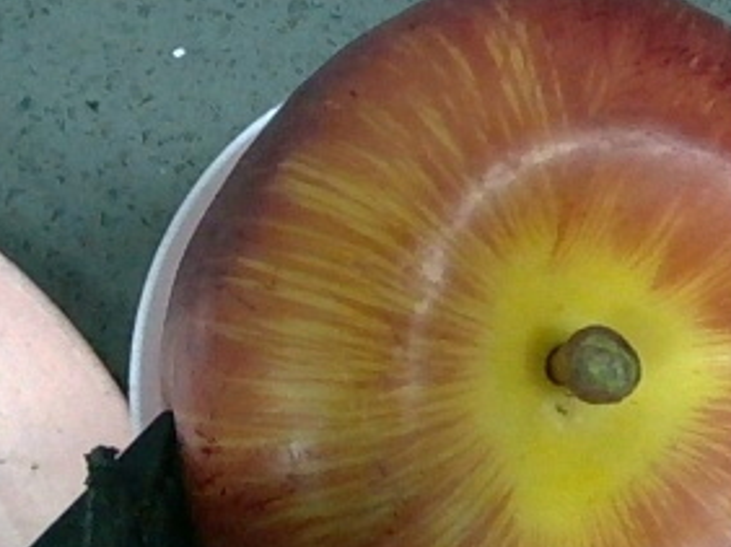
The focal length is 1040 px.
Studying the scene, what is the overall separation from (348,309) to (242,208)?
1.5 centimetres

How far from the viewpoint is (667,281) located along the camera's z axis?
3.36 inches

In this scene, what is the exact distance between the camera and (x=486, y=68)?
0.088 meters

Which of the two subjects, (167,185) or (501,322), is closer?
(501,322)

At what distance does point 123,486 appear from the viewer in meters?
0.086

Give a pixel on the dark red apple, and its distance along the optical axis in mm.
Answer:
[548,374], 85 mm

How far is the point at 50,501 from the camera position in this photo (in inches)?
7.54

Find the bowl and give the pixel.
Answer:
[151, 327]

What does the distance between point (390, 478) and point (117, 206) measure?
156mm

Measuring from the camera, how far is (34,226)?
0.222 m

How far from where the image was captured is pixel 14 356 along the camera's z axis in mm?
192

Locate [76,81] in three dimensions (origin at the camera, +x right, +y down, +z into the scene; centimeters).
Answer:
(-6.5, -4.3, 23.6)

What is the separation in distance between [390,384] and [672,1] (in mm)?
45

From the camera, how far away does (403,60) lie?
0.299ft

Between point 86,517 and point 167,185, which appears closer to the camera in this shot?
point 86,517

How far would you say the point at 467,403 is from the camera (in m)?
0.083

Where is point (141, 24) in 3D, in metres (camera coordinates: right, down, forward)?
(-0.052, -0.058, 0.244)

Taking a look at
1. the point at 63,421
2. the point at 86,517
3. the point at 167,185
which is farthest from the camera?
the point at 167,185
